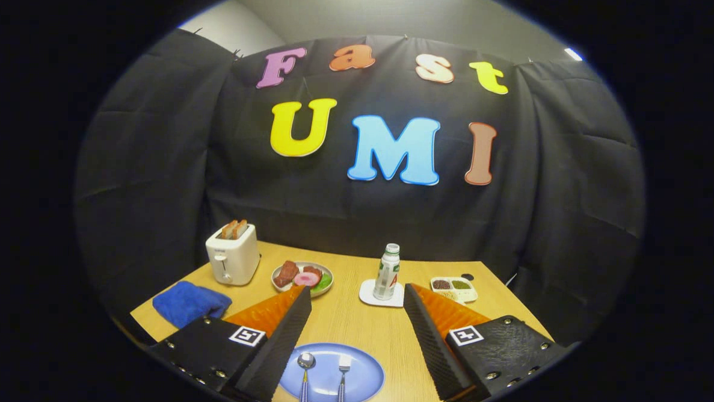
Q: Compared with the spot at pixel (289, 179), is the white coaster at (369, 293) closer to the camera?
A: Yes
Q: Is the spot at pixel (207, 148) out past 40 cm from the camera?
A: Yes
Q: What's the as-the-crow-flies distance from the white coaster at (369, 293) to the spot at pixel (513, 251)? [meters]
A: 0.752 m
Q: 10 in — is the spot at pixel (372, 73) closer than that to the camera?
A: No
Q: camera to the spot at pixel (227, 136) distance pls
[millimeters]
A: 716 mm
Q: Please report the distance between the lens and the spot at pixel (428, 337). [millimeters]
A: 69 mm
